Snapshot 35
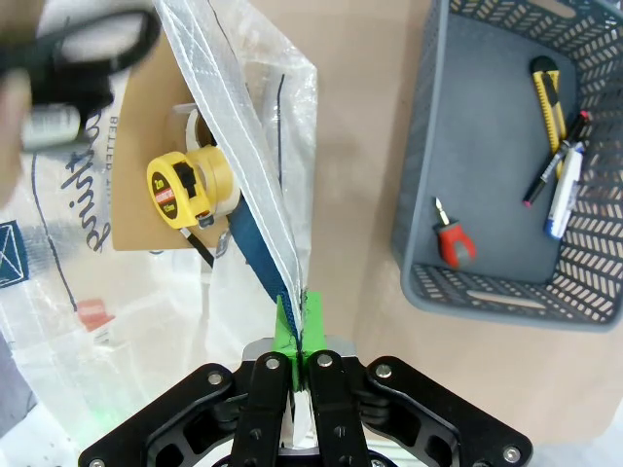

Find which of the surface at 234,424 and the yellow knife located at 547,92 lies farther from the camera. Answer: yellow knife located at 547,92
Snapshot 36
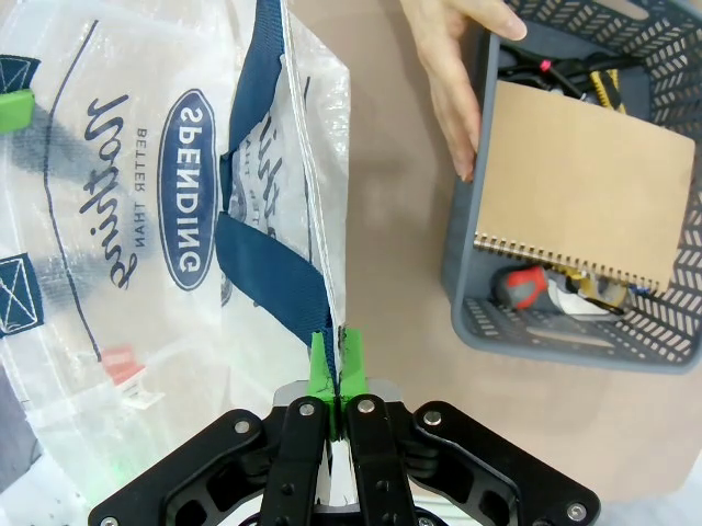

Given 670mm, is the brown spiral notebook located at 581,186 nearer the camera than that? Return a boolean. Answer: true
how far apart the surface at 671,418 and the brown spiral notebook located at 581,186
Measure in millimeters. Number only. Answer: 359
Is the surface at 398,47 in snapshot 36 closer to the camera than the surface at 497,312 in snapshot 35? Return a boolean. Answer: false
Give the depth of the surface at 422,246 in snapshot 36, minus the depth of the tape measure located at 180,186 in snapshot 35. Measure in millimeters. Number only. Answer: 131
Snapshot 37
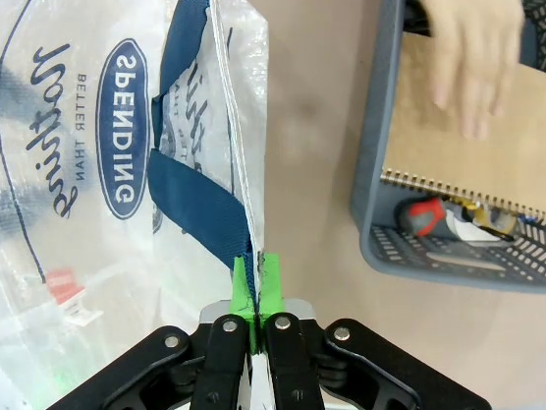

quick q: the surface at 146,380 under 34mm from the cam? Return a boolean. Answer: false
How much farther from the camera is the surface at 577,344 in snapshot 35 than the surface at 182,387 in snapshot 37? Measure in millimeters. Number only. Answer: 279
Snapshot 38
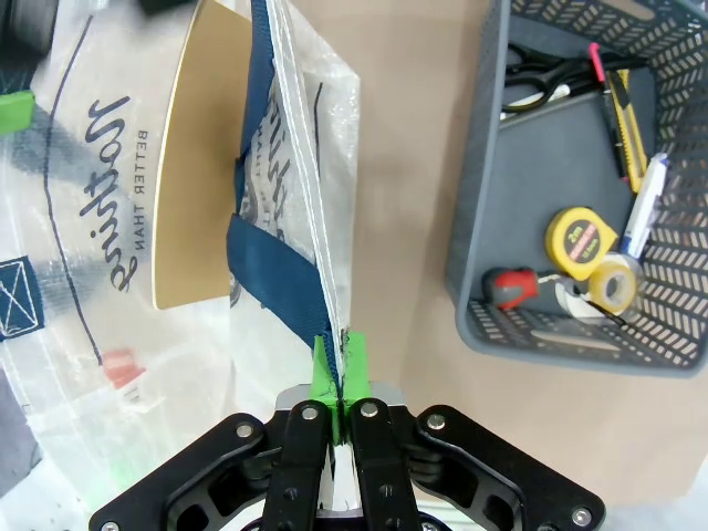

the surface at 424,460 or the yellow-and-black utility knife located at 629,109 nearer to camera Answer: surface at 424,460
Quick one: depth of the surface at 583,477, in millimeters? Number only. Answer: 400
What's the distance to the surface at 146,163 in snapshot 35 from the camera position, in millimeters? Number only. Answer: 252
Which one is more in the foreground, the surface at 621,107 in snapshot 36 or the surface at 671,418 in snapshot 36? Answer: surface at 621,107 in snapshot 36
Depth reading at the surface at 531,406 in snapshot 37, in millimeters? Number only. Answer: 416
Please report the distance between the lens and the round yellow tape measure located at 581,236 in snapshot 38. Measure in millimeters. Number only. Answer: 344
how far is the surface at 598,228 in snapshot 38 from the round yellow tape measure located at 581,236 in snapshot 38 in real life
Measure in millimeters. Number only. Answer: 21
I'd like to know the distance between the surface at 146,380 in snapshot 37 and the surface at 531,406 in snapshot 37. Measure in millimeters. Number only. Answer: 644
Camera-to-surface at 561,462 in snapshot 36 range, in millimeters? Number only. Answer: 397
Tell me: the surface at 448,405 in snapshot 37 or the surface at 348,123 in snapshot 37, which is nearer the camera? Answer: surface at 448,405 in snapshot 37
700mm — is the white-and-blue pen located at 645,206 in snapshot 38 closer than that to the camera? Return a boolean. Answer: true
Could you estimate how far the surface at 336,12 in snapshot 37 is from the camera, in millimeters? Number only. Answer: 333
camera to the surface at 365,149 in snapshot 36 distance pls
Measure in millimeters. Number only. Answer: 351
